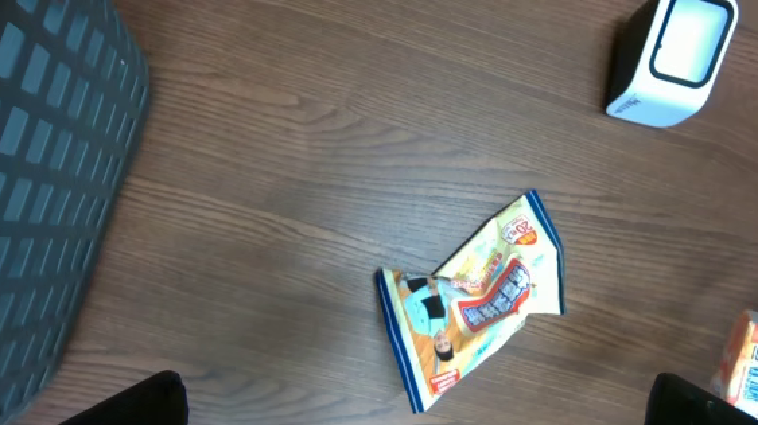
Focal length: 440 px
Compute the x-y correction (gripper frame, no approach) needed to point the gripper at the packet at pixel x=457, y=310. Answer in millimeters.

right 45, down 167

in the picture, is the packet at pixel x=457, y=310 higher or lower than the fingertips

higher

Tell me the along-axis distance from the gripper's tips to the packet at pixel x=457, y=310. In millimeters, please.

275

